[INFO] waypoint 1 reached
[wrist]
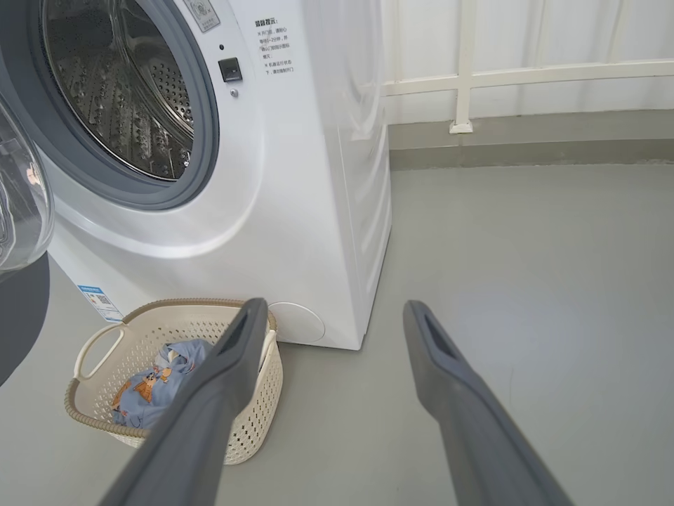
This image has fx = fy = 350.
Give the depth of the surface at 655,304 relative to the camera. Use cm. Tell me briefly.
The surface at 655,304 sits about 58.9 centimetres away.
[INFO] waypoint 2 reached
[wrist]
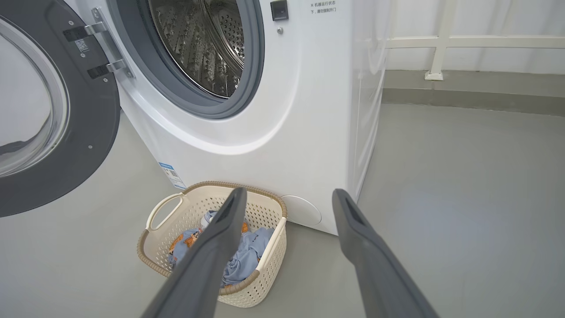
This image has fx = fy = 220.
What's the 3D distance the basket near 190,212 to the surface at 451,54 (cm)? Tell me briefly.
Approximately 121.3 centimetres.
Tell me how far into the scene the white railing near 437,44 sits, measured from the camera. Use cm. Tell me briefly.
Its depth is about 86.2 centimetres.
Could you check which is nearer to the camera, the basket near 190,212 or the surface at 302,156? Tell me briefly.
The surface at 302,156 is closer.
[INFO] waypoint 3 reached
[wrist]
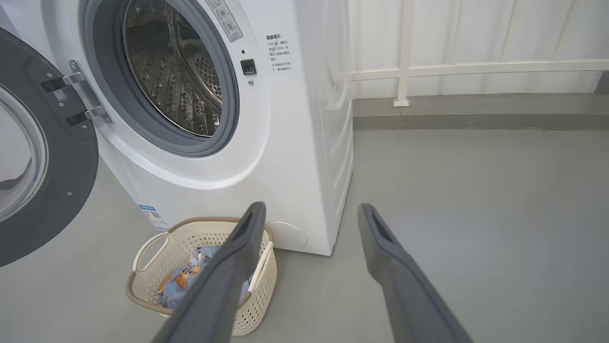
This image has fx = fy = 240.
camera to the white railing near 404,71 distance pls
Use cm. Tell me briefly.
The depth is 104.5 centimetres.
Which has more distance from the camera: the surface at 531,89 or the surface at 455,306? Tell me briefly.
The surface at 531,89.
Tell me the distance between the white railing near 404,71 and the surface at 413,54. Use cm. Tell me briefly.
Straight line: 8.4 centimetres.
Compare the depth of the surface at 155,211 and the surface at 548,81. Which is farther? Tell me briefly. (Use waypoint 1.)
The more distant is the surface at 548,81.
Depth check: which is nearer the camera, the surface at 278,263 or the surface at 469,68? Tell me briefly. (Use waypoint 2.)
The surface at 278,263 is the nearer one.
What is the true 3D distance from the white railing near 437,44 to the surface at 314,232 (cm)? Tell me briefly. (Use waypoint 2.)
I'd say 89.9 centimetres.
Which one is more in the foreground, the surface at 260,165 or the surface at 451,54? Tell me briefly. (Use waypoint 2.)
The surface at 260,165, by the look of it.
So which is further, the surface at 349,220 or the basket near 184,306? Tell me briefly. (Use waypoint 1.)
The basket near 184,306 is farther.
